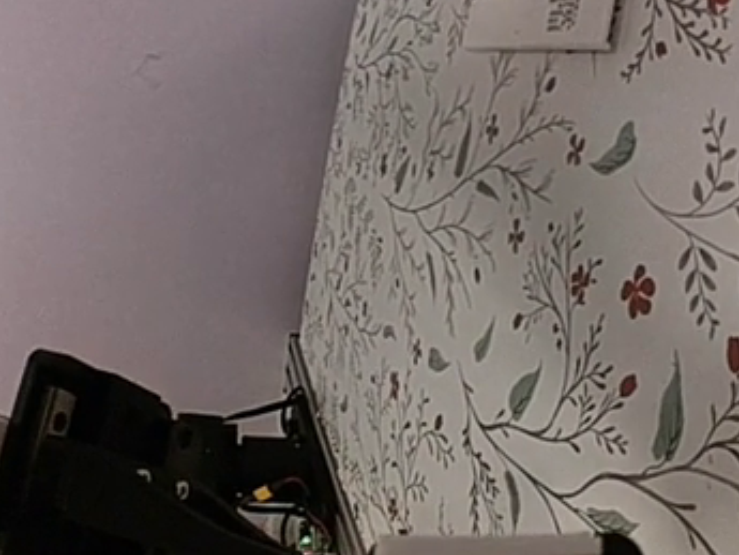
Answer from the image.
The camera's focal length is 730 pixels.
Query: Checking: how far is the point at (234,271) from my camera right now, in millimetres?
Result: 818 millimetres.
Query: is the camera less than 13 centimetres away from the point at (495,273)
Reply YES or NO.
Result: NO.
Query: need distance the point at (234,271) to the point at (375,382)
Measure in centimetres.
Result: 36.7 centimetres.
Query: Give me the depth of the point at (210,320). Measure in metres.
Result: 0.831 metres.
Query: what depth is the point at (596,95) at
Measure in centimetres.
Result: 24.6 centimetres.
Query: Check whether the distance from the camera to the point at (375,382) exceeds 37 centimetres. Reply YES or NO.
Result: YES.
